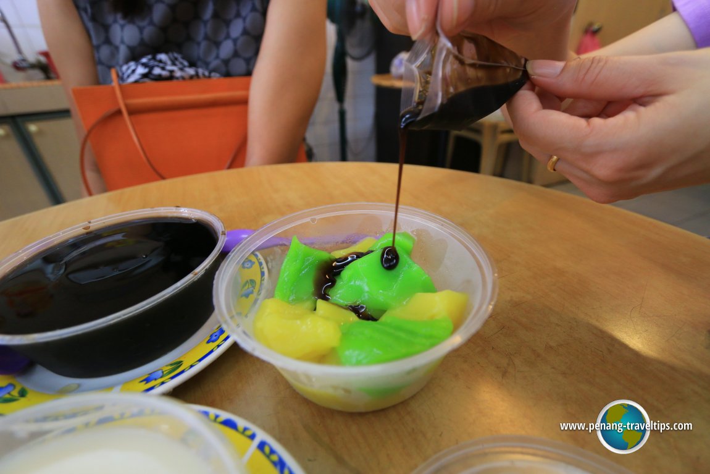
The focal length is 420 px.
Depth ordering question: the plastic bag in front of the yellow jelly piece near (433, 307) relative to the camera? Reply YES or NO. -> NO
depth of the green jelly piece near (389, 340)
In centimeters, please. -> 14.5 centimeters
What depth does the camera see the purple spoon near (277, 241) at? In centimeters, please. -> 21.7 centimeters
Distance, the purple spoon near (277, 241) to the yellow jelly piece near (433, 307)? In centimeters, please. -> 9.2 centimeters
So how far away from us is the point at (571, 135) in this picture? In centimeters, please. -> 20.2 centimeters
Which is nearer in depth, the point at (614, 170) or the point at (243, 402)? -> the point at (243, 402)
